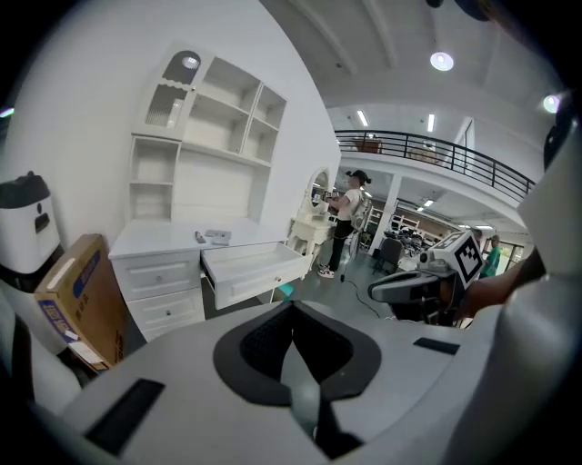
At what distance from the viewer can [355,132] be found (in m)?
3.79

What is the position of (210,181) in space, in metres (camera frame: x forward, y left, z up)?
(1.004, 0.655, 0.436)

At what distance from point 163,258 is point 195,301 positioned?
328 millimetres

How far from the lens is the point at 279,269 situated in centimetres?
66.6

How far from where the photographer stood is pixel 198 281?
620mm

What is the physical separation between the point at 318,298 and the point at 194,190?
1.72 metres

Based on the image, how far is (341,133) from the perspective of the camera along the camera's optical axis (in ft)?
13.29

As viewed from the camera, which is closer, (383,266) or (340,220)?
(340,220)

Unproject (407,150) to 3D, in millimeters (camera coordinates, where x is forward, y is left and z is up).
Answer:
(2969, -3511, 2498)

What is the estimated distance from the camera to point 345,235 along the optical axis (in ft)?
6.24

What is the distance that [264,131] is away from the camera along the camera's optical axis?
41.55 inches

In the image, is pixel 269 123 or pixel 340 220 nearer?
pixel 269 123

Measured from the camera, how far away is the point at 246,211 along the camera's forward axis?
1.36 m

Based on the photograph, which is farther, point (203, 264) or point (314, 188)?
point (314, 188)

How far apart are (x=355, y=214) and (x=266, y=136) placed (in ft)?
4.65

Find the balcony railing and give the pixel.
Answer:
[427, 150]

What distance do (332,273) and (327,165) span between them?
1.81 metres

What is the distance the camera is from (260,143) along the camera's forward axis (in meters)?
1.16
